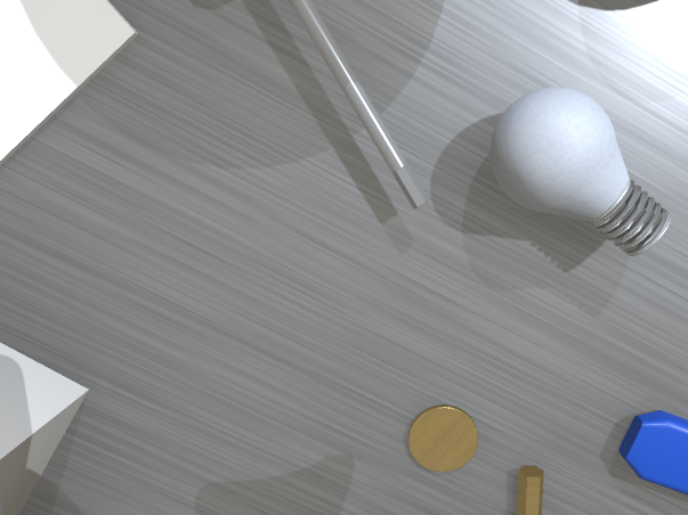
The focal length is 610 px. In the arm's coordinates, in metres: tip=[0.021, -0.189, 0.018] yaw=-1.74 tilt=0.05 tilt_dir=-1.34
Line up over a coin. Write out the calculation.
Coin: pixel (443, 438)
Going straight down, the gripper lands at: (386, 321)
Offset right in the picture ≈ 0.015 m
Offset up in the picture ≈ -0.033 m
Picture right, in the arm's axes = (cos(yaw), sin(yaw)) = (cos(-1.74), sin(-1.74)) = (-0.168, -0.986)
Picture up, in the arm's axes = (-sin(yaw), cos(yaw)) = (0.986, -0.168)
Move = offset right × picture right + offset up × picture up = 0.015 × (-0.168, -0.986) + (-0.033) × (0.986, -0.168) = (-0.035, -0.009) m
New position = tip + move = (0.021, -0.189) + (-0.035, -0.009) = (-0.014, -0.198) m
Length of the move = √((-0.035)² + (-0.009)²) = 0.036 m
Lined up to begin with (within 0.02 m)? 0.036 ≥ 0.02, so no
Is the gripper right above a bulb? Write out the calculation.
Bulb: pixel (573, 168)
Going straight down, the gripper lands at: (386, 321)
Offset right in the picture ≈ 0.041 m
Offset up in the picture ≈ 0.040 m
Picture right, in the arm's axes = (cos(yaw), sin(yaw)) = (cos(-1.74), sin(-1.74)) = (-0.168, -0.986)
Picture up, in the arm's axes = (-sin(yaw), cos(yaw)) = (0.986, -0.168)
Move = offset right × picture right + offset up × picture up = 0.041 × (-0.168, -0.986) + 0.040 × (0.986, -0.168) = (0.033, -0.047) m
New position = tip + move = (0.021, -0.189) + (0.033, -0.047) = (0.054, -0.236) m
Length of the move = √(0.033² + (-0.047)²) = 0.057 m
Lined up (within 0.02 m)? 0.057 ≥ 0.02, so no
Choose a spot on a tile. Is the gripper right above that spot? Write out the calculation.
Tile: pixel (18, 65)
Going straight down, the gripper lands at: (386, 321)
Offset right in the picture ≈ -0.083 m
Offset up in the picture ≈ 0.066 m
Picture right, in the arm's axes = (cos(yaw), sin(yaw)) = (cos(-1.74), sin(-1.74)) = (-0.168, -0.986)
Picture up, in the arm's axes = (-sin(yaw), cos(yaw)) = (0.986, -0.168)
Move = offset right × picture right + offset up × picture up = -0.083 × (-0.168, -0.986) + 0.066 × (0.986, -0.168) = (0.079, 0.071) m
New position = tip + move = (0.021, -0.189) + (0.079, 0.071) = (0.100, -0.118) m
Length of the move = √(0.079² + 0.071²) = 0.106 m
Lined up (within 0.02 m)? 0.106 ≥ 0.02, so no
